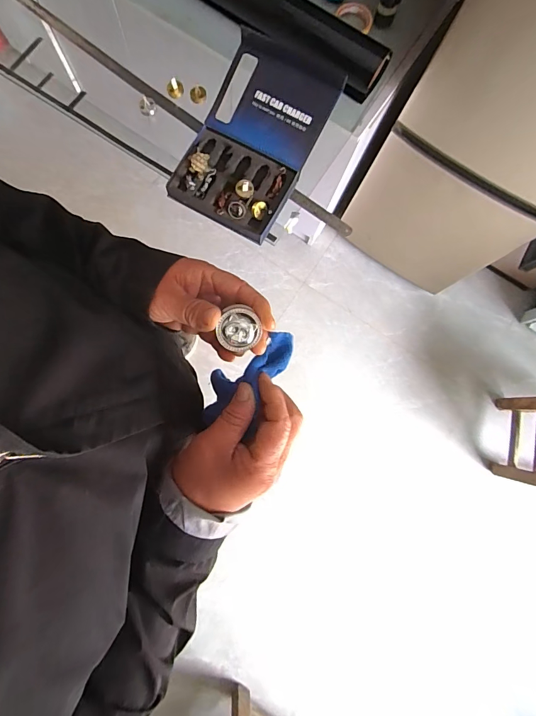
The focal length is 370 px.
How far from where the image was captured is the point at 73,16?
93.8 cm

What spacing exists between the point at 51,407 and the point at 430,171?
114.7 centimetres

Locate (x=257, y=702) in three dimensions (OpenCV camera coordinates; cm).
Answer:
(-4.7, 116.1, 135.3)

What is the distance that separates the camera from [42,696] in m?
0.19

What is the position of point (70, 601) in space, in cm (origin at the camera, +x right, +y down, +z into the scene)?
(-11.3, 13.6, 21.1)

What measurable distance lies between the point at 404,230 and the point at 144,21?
3.308 ft

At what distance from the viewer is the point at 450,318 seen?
1.55 m

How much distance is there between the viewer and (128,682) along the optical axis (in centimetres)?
31.9

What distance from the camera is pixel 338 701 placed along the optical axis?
1.34 meters

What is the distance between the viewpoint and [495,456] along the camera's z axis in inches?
57.70

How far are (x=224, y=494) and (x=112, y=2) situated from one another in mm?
1274

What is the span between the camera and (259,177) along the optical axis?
0.79 metres

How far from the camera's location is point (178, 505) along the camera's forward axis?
0.30m

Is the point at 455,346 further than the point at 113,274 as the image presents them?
Yes

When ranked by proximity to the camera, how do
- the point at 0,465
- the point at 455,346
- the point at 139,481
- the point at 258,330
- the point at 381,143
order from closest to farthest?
the point at 0,465 → the point at 139,481 → the point at 258,330 → the point at 381,143 → the point at 455,346

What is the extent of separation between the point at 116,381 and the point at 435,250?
4.278 ft

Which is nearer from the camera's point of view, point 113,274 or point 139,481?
point 139,481

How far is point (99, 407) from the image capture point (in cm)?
24.9

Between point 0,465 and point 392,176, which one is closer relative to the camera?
point 0,465

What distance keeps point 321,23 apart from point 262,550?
5.638 ft

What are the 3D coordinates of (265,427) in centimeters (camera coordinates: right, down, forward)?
(-0.4, 5.4, 30.4)

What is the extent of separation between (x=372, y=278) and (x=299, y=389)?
0.56 metres

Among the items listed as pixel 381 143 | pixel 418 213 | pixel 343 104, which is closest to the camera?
pixel 343 104
